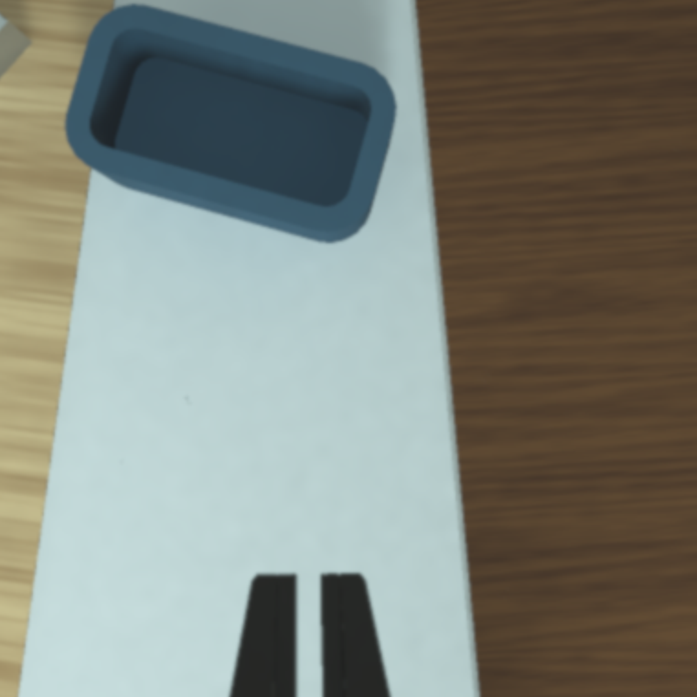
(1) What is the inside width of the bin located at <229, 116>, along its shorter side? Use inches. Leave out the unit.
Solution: 1.5
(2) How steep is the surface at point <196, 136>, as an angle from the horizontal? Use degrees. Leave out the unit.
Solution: 0
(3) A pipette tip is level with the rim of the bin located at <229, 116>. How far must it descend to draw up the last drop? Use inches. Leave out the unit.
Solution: 1.4
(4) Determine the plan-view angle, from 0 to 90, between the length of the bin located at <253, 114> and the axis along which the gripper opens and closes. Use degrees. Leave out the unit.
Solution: 16
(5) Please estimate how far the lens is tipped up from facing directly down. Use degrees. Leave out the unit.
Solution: 1
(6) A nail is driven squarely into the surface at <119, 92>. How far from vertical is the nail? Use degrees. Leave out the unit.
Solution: 89
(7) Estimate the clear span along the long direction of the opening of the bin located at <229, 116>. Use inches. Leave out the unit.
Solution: 3.4
